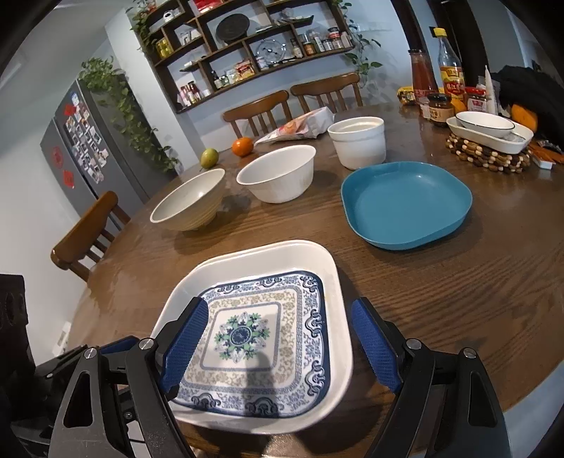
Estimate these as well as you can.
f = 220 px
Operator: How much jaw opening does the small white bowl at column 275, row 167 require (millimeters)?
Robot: Something like 86 mm.
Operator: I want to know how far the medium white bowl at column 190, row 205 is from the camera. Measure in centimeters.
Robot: Estimated at 25.9 cm.
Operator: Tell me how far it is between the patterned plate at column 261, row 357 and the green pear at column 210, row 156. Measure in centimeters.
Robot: roughly 60.9 cm
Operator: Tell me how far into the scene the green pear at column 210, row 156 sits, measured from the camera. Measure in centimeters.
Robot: I'd say 59.7 cm.
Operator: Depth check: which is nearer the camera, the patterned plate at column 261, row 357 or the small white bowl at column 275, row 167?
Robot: I'd say the patterned plate.
